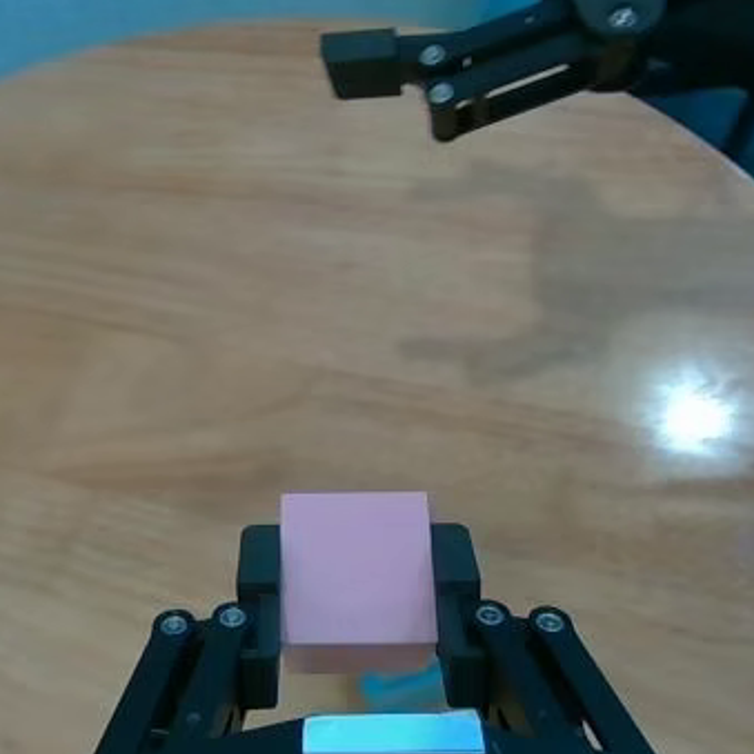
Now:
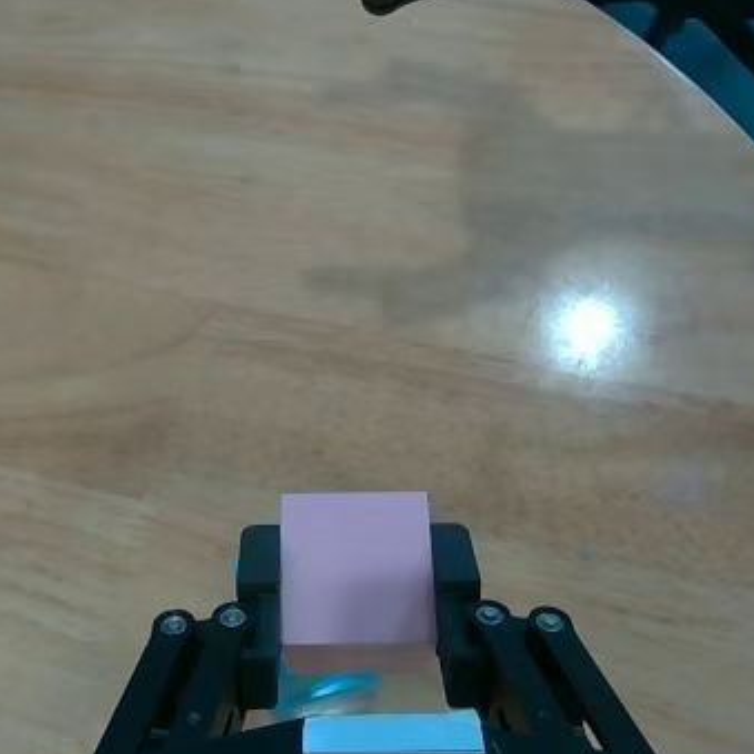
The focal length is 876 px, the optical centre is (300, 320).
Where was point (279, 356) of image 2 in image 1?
[376, 412]
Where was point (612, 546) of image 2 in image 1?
[669, 574]
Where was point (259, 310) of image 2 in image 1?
[359, 373]
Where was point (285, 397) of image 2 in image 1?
[382, 446]
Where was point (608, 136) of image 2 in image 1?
[664, 221]
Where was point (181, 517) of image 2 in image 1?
hidden
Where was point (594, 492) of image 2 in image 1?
[653, 528]
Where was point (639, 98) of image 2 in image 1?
[693, 187]
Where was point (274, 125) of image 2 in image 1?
[371, 218]
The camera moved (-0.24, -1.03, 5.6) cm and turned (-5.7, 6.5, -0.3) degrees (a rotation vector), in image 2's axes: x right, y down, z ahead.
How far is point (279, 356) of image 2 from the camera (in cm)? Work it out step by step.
Match in image 1: (376, 412)
Lens distortion: small
Without the rotation = (376, 412) rotated by (5.7, -6.5, 0.3) degrees = (276, 324)
Shift in y = 324 - 356 = -32 px
Pixels from centre = 324 - 320 = 4 px
Depth = (focal length · move down - pixels from centre · move ahead) / shift = (876 · (-1.03) - 4 · 5.6) / (-32) = (-902.28 - 22.4) / (-32) = -924.68 / (-32) = 28.9 cm
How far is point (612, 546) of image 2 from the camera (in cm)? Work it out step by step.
Match in image 1: (669, 574)
Lens distortion: small
Without the rotation = (669, 574) rotated by (5.7, -6.5, 0.3) degrees = (549, 475)
Shift in y = 475 - 546 = -71 px
Pixels from centre = 475 - 320 = 155 px
Depth = (focal length · move down - pixels from centre · move ahead) / shift = (876 · (-1.03) - 155 · 5.6) / (-71) = (-902.28 - 868) / (-71) = -1770.28 / (-71) = 24.9 cm
